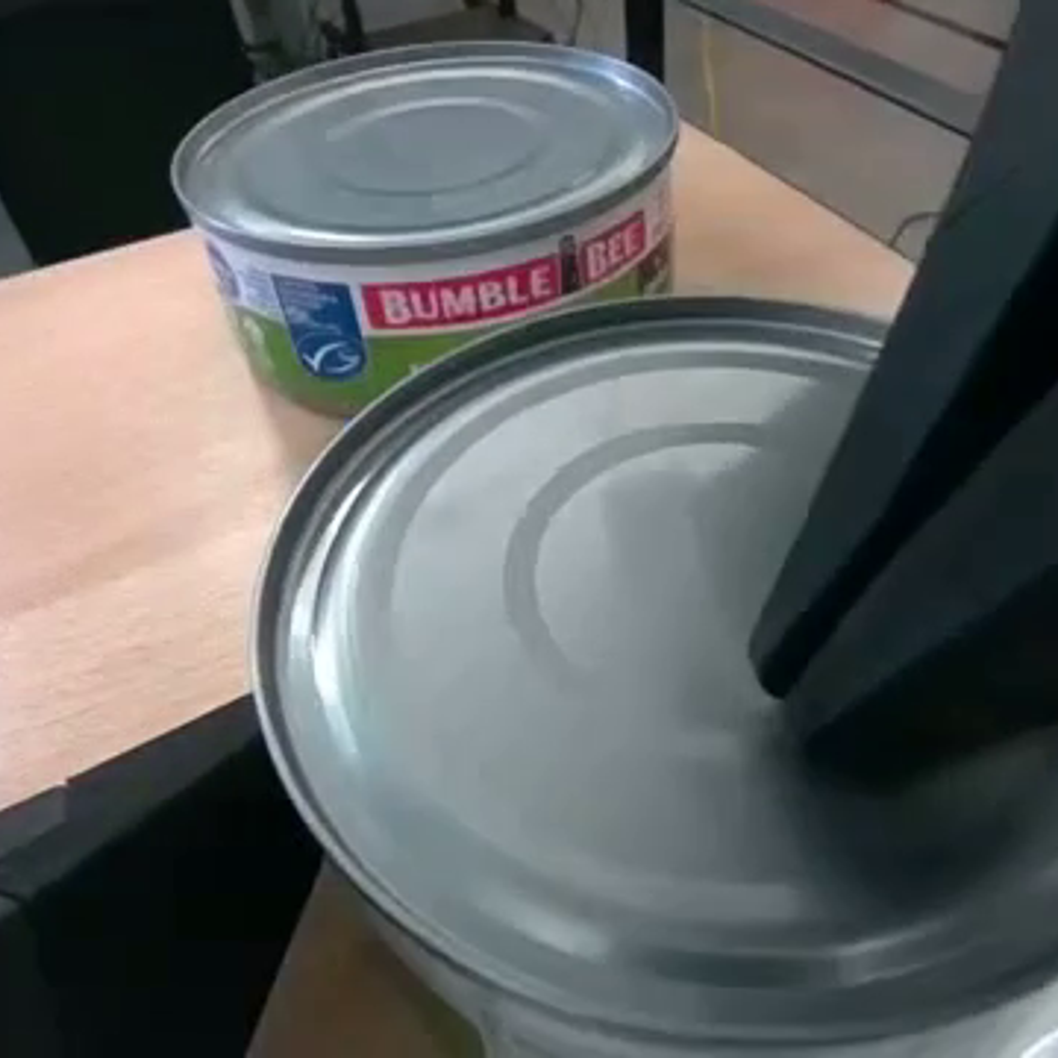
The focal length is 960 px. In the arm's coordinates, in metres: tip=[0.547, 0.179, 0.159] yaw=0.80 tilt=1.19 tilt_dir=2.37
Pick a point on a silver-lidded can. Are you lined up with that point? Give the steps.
Silver-lidded can: pixel (650, 677)
Spot straight below the gripper: (716, 705)
Offset right in the image: about -0.008 m
Offset up in the image: about -0.012 m, ignoring height (the point only appears above the landing spot because of the viewpoint)
Image right, in the arm's axes = (cos(yaw), sin(yaw)) = (cos(0.80), sin(0.80)) = (0.697, 0.717)
Image up, in the arm's axes = (-sin(yaw), cos(yaw)) = (-0.717, 0.697)
Move = offset right * image right + offset up * image up = -0.008 * (0.697, 0.717) + (-0.012) * (-0.717, 0.697) = (0.003, -0.014) m
Goal = tip + move = (0.547, 0.179) + (0.003, -0.014) = (0.550, 0.165) m
Distance to move = sqrt(0.003^2 + (-0.014)^2) = 0.014 m
Lined up (within 0.02 m)? 0.014 < 0.02, so yes
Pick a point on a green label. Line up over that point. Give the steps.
Green label: pixel (333, 339)
Spot straight below the gripper: (716, 705)
Offset right in the image: about -0.058 m
Offset up in the image: about 0.065 m
Image right, in the arm's axes = (cos(yaw), sin(yaw)) = (cos(0.80), sin(0.80)) = (0.697, 0.717)
Image up, in the arm's axes = (-sin(yaw), cos(yaw)) = (-0.717, 0.697)
Move = offset right * image right + offset up * image up = -0.058 * (0.697, 0.717) + 0.065 * (-0.717, 0.697) = (-0.087, 0.004) m
Goal = tip + move = (0.547, 0.179) + (-0.087, 0.004) = (0.460, 0.183) m
Distance to move = sqrt((-0.087)^2 + 0.004^2) = 0.087 m
Lined up already (within 0.02 m)? 0.087 >= 0.02, so no
